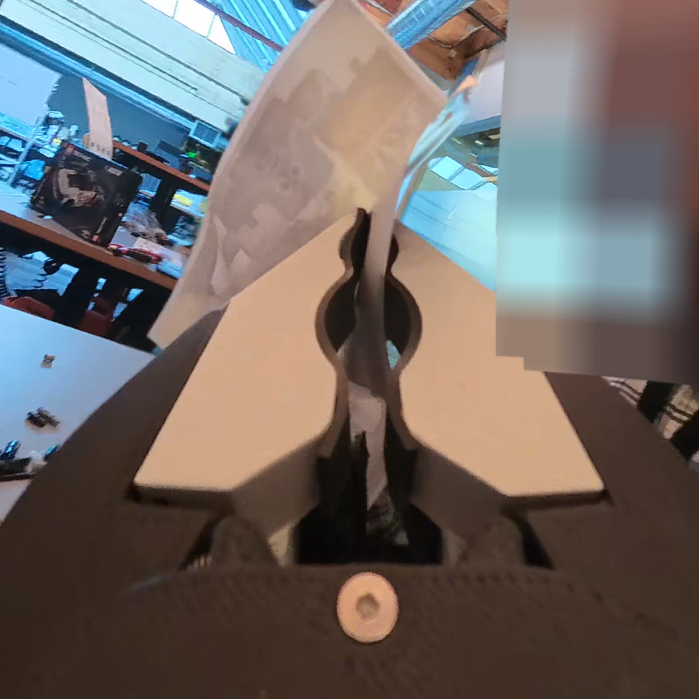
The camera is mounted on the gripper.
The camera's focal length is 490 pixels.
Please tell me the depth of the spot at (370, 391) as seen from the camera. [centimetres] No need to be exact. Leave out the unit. 13
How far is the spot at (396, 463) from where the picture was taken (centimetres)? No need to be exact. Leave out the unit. 8
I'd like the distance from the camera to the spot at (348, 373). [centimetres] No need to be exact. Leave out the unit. 14
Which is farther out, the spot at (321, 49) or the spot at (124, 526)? spot at (321, 49)
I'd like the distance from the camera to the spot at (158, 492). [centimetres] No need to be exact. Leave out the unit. 7
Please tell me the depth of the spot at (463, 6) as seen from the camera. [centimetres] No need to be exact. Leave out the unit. 256
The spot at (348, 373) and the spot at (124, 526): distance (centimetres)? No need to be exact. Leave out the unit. 8
